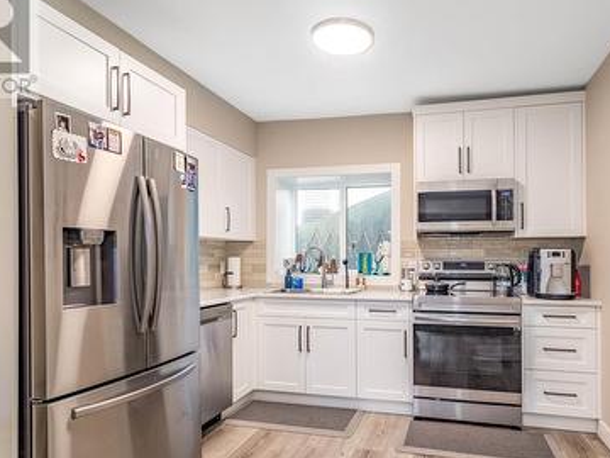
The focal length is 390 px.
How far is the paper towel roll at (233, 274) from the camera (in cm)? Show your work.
Edges: (233, 256), (233, 288)
Actual span ≈ 29.5 cm
Apparent span = 288 − 256 = 32 px
Depth = focal length × actual span / apparent span = 390 × 29.5 / 32 = 359.5 cm
